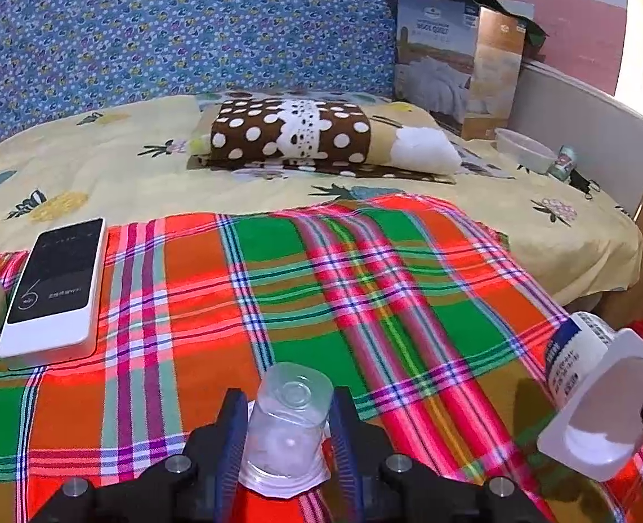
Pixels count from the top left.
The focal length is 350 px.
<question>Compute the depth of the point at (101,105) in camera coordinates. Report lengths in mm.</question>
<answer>866 mm</answer>
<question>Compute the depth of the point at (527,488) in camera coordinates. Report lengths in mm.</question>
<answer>117 mm</answer>
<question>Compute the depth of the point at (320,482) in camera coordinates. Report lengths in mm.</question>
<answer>114 mm</answer>
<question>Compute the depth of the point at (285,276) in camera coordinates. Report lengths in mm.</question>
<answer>206 mm</answer>
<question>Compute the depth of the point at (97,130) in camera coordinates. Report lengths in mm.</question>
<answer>711 mm</answer>
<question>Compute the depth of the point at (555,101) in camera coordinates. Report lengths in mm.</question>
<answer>906 mm</answer>
